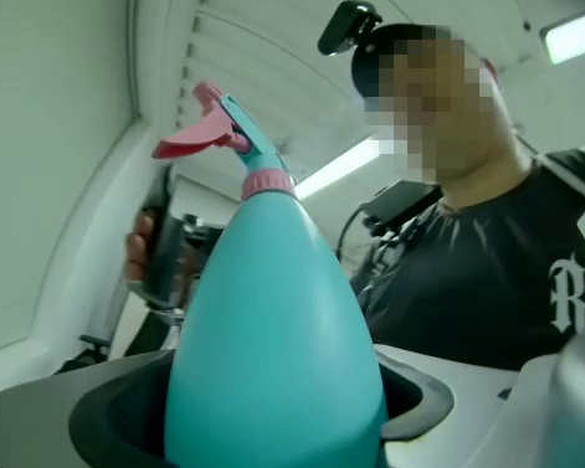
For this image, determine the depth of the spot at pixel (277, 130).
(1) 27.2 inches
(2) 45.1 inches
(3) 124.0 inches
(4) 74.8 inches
4
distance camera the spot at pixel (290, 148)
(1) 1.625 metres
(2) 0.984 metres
1
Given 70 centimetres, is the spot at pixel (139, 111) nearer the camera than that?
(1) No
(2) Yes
1
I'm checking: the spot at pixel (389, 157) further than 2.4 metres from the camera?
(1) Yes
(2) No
2
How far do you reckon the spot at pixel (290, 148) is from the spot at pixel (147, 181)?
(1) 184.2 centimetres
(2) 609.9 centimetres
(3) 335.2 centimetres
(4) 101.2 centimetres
1
